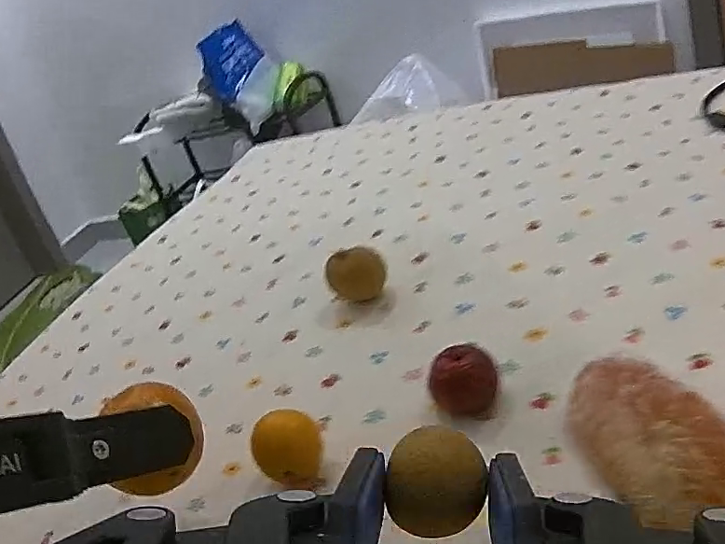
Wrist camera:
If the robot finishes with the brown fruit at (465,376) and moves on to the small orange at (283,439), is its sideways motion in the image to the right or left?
left

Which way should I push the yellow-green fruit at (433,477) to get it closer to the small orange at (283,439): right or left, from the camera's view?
left

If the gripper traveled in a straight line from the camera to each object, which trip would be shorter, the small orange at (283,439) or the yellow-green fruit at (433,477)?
the yellow-green fruit

